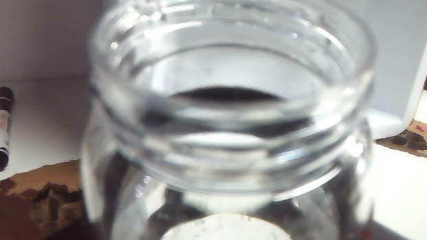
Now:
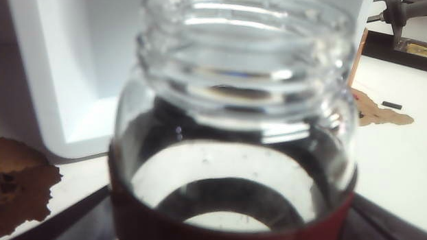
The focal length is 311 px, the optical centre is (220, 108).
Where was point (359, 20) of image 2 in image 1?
out of view
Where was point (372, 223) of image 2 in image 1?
on the gripper
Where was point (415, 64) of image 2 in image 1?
out of view
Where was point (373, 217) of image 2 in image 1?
on the gripper
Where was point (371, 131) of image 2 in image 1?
out of view
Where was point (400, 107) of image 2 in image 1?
out of view
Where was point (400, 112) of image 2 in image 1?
out of view
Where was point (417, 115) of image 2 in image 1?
out of view
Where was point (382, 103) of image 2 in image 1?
out of view
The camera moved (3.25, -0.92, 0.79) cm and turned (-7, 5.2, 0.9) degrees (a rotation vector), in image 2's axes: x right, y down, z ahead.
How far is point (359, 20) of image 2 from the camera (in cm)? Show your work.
Match in image 1: out of view, so can't triangulate
Depth by eye ≈ 25.2 cm
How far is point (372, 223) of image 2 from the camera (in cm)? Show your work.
Match in image 1: it moves with the camera, so can't triangulate
Depth by eye ≈ 7.0 cm
